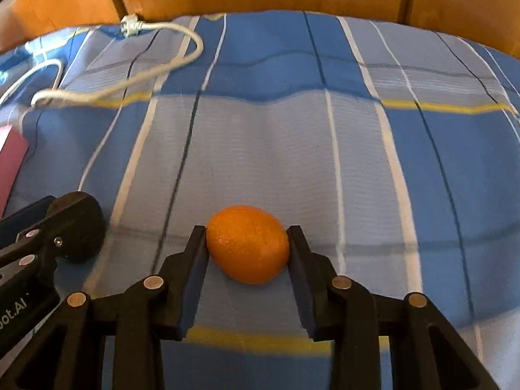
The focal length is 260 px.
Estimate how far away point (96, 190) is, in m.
0.16
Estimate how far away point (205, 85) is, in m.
0.19
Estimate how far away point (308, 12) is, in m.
0.25
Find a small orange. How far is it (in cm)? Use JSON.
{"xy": [248, 242], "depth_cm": 9.6}
